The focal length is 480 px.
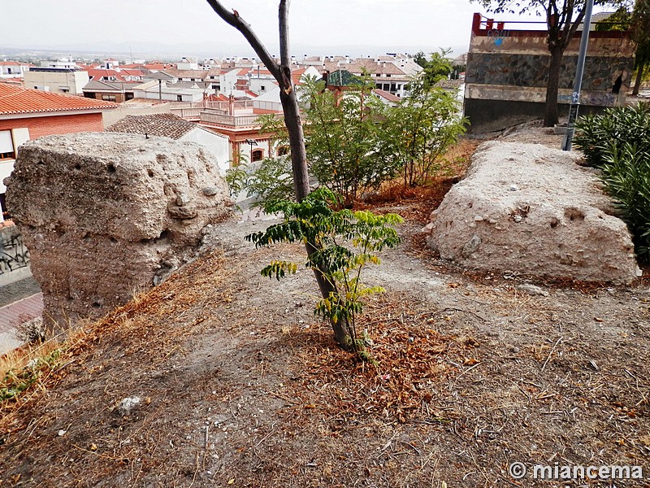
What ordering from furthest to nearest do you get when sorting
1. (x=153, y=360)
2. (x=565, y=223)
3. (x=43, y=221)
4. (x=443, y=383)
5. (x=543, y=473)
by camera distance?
(x=43, y=221) → (x=565, y=223) → (x=153, y=360) → (x=443, y=383) → (x=543, y=473)

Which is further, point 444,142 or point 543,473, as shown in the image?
point 444,142

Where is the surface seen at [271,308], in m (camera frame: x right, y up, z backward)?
(-0.49, -0.60, -4.49)

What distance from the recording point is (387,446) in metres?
2.82

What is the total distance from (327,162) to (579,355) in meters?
5.64

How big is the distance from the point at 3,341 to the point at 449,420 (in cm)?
1382

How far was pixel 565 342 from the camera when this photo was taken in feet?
12.3

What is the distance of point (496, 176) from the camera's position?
6340 mm

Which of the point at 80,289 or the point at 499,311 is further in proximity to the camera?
the point at 80,289

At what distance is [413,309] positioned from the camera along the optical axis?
4.27 metres

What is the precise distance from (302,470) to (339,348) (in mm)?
1112

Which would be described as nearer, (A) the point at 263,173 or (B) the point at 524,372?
(B) the point at 524,372

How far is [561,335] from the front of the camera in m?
3.83

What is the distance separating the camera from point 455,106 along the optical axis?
8.44 metres

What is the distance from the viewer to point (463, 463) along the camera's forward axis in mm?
2682

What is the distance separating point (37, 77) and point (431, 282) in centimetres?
5229

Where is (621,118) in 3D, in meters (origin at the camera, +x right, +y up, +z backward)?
(4.80, 2.04, -7.84)

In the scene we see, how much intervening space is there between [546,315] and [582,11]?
1173 centimetres

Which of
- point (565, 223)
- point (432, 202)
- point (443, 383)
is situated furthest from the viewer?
point (432, 202)

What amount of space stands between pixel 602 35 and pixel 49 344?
1619cm

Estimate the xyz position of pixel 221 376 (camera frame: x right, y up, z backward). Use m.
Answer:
(-0.76, -0.96, -3.53)

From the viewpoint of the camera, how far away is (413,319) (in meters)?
4.11

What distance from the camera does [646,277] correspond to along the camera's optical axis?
4863 mm
